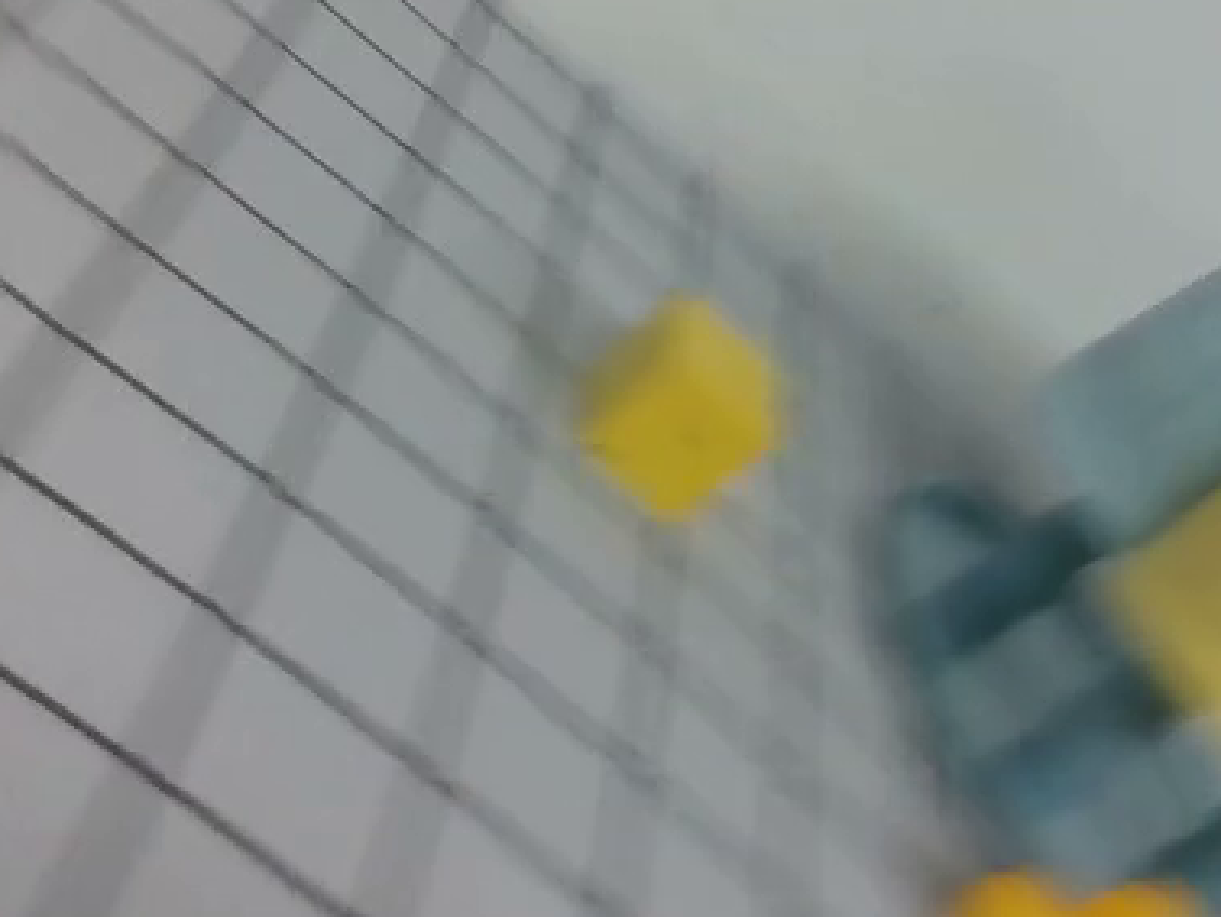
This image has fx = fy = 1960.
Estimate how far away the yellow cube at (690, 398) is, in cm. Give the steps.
Physical size ≈ 4.9 cm
Opposite edges: (612, 477), (748, 341)
Size in the image = √((748 − 612)² + (477 − 341)²) = 192 px
Depth = focal length × physical size / size in the image = 1960 × 4.9 / 192 = 50.0 cm
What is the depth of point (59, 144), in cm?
41.6
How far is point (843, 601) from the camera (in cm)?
56.1
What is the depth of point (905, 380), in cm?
73.7
